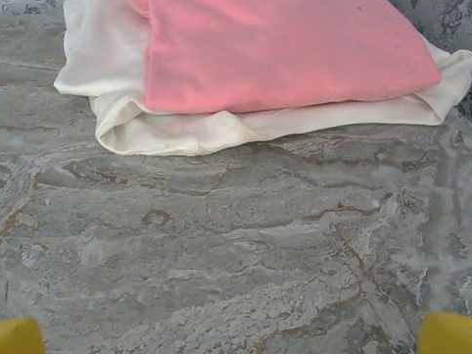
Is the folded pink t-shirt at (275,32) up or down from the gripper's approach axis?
Up
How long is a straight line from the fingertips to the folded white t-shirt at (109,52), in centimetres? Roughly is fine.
25 cm
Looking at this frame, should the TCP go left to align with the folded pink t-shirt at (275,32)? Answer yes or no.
No
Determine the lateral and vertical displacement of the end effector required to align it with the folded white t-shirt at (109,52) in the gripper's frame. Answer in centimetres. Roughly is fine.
Left by 9 cm and up by 4 cm
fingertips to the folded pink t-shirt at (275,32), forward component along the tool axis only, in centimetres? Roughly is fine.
23 cm
